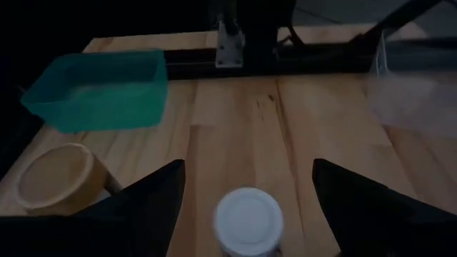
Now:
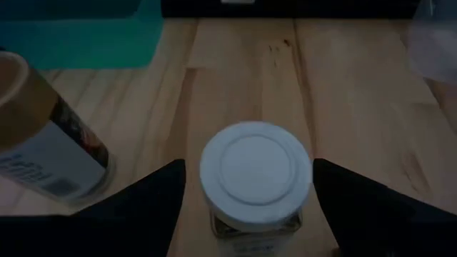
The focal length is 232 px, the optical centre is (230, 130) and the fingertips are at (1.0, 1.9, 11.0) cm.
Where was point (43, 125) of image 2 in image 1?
[99, 192]
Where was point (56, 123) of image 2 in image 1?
[106, 189]
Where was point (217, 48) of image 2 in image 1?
[214, 107]
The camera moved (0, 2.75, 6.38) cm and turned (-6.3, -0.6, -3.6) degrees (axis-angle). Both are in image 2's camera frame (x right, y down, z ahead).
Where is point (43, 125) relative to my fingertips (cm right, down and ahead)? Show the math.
In image 1: (99, 192)
Lens distortion: small
With the camera's turn undone = (99, 192) rotated by (6.3, 0.6, 3.6) degrees = (102, 157)
Parallax in x = 102 - 43 = 59 px
Pixels from centre = 102 - 230 = -128 px
Depth = (focal length × move right - pixels from centre × move ahead) / parallax = (232 × 0 - (-128) × 6.38) / 59 = (0 - (-816.64)) / 59 = 816.64 / 59 = 13.8 cm
Right of the camera ≈ -11.3 cm
Down from the camera ≈ -0.3 cm
From the fingertips = (right, down, depth) - fingertips = (-11.3, -0.3, 13.8) - (1.0, 1.9, 11.0) = (-12.3, -2.2, 2.8) cm
If I closed now, would that point be between the fingertips? no
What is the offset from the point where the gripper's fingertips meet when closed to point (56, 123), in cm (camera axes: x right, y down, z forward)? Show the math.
In image 1: (106, 189)
Lens distortion: small
With the camera's turn undone = (106, 189) rotated by (6.3, 0.6, 3.6) degrees = (109, 155)
Parallax in x = 109 - 56 = 53 px
Pixels from centre = 109 - 230 = -121 px
Depth = (focal length × move right - pixels from centre × move ahead) / parallax = (232 × 0 - (-121) × 6.38) / 53 = (0 - (-771.98)) / 53 = 771.98 / 53 = 14.6 cm
Right of the camera ≈ -11.1 cm
Down from the camera ≈ -0.5 cm
From the fingertips = (right, down, depth) - fingertips = (-11.1, -0.5, 14.6) - (1.0, 1.9, 11.0) = (-12.1, -2.4, 3.6) cm
If I closed now, would that point be between the fingertips? no
